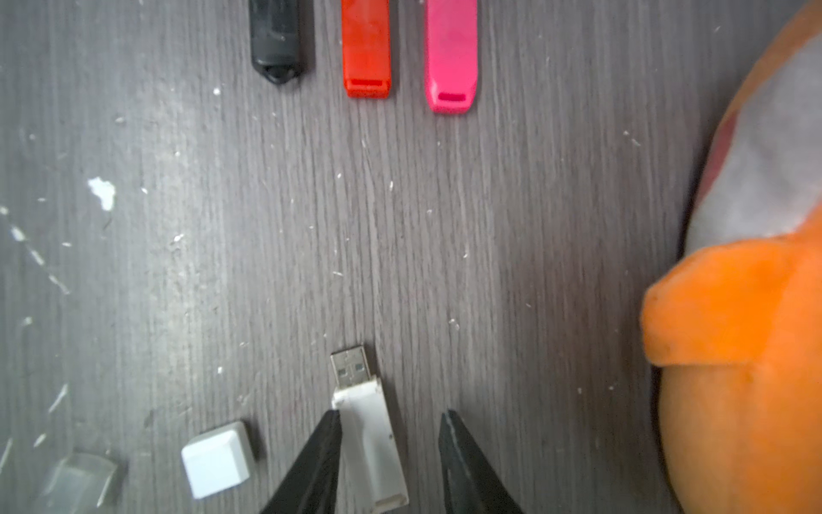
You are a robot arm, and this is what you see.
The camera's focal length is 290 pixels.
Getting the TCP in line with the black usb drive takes forty-two millimetres to the left and one hundred three millimetres up.
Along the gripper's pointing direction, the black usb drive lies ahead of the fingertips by fifty-four millimetres.
